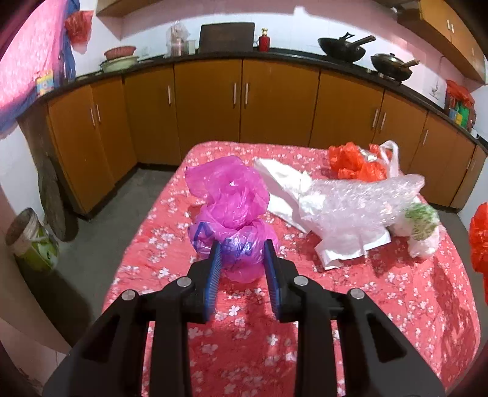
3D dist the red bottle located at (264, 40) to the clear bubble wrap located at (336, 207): 139 centimetres.
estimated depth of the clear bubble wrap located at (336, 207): 15 centimetres.
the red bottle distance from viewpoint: 97 centimetres.
